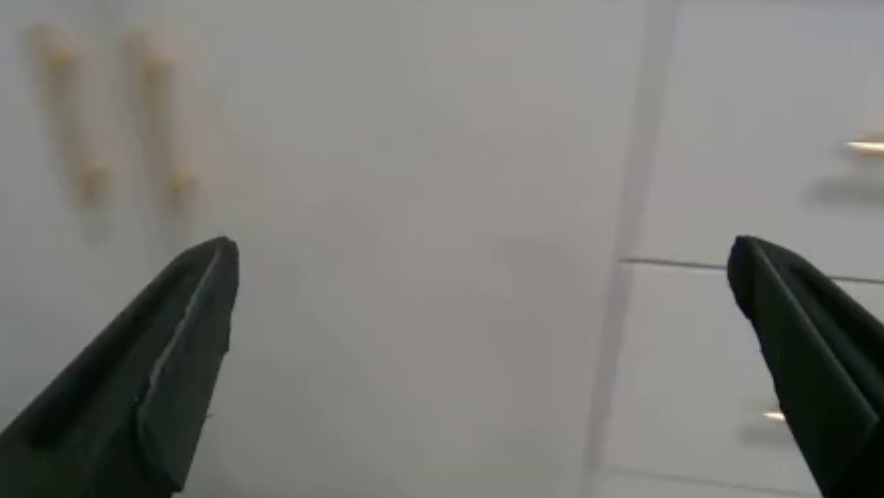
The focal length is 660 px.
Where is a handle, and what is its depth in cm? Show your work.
Pixel: (55, 53)
Edges: (47, 24), (96, 200)
Size in pixels = sqrt((96 - 47)**2 + (200 - 24)**2) = 183 px
Physical size ~ 14.8 cm
Depth = focal length * physical size / size in pixels = 660 * 14.8 / 183 = 53.4 cm
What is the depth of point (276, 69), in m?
0.483
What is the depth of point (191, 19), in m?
0.477
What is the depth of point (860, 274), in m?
0.485
